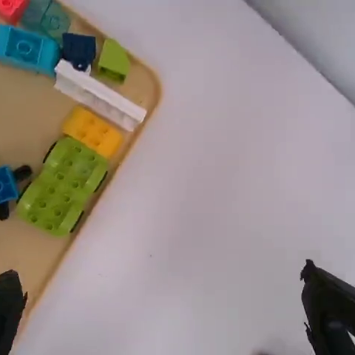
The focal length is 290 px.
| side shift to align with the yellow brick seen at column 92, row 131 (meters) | left 0.075 |
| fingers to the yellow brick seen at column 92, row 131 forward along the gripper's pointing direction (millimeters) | 226 |
